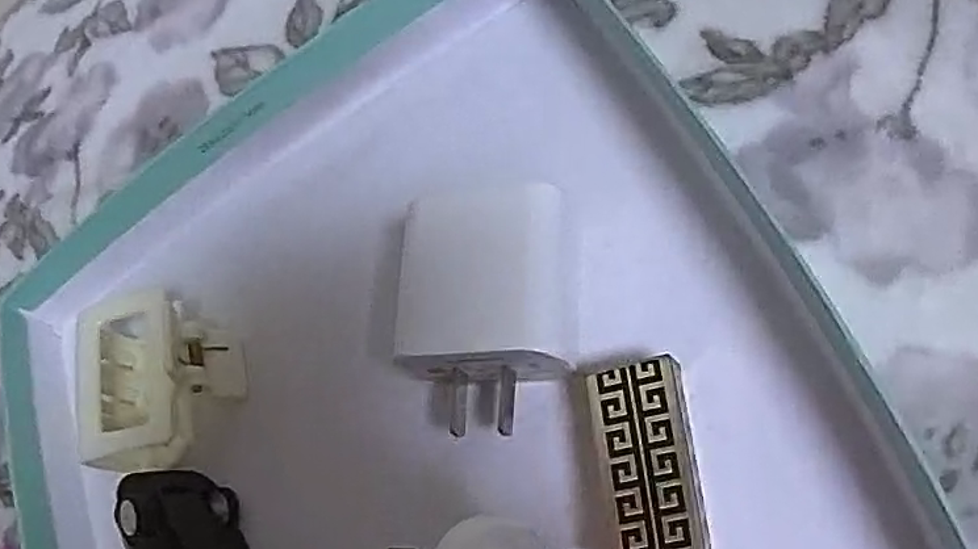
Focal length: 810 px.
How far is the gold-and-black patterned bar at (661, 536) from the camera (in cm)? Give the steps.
True size ≈ 2.0 cm
Endpoints: (614, 545), (707, 529)
Size in pixels = sqrt((707 - 614)^2 + (545 - 529)^2) = 94 px
Distance from the camera = focal length * true size / size in pixels = 810 * 2.0 / 94 = 17.2 cm
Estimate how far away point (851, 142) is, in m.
0.188
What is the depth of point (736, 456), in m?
0.178
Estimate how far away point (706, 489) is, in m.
0.178
